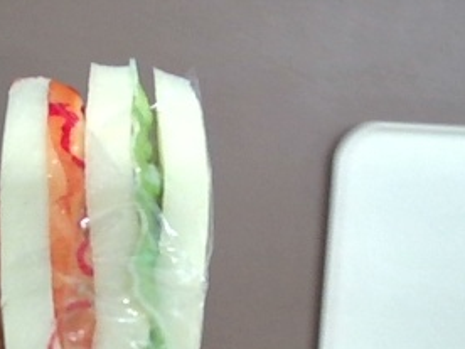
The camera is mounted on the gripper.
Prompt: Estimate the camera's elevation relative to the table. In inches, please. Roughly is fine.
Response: The camera is at 20 inches.

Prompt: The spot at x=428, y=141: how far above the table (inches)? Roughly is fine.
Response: Its height is 0 inches.

